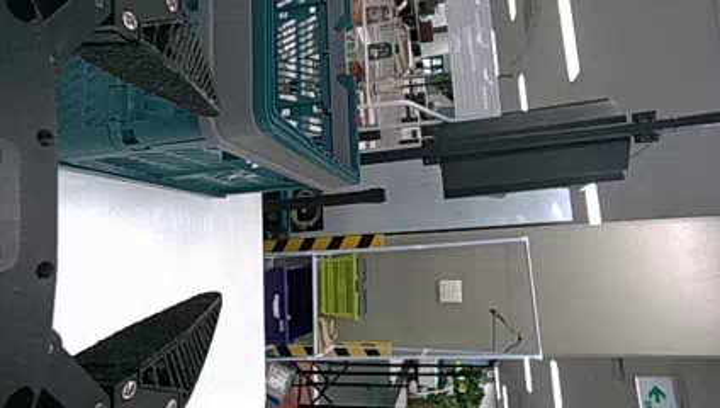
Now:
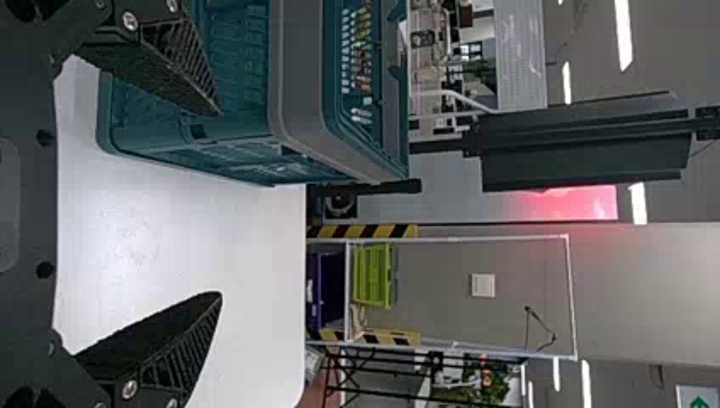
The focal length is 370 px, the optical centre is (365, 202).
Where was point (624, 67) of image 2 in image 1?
[572, 78]
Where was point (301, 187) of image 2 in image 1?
[255, 197]
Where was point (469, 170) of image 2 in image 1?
[430, 178]
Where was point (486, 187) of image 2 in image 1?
[447, 194]
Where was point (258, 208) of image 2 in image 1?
[210, 219]
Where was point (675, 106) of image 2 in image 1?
[614, 112]
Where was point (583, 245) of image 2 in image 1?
[542, 247]
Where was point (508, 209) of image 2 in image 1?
[471, 215]
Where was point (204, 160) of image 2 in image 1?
[145, 170]
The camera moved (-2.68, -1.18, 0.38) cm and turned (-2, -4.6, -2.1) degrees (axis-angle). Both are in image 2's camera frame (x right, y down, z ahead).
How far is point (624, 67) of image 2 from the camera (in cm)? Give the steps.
In image 1: (572, 78)
Lens distortion: small
Without the rotation = (572, 78) rotated by (2, 4.6, 2.1) degrees = (621, 65)
Parallax in x = 621 - 624 = -3 px, too small to triangulate
Depth by eye ~ 381.6 cm
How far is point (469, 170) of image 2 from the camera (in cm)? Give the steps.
In image 1: (430, 178)
Lens distortion: small
Without the rotation = (430, 178) rotated by (2, 4.6, 2.1) degrees = (462, 167)
Parallax in x = 462 - 469 = -7 px, too small to triangulate
Depth by eye ~ 222.8 cm
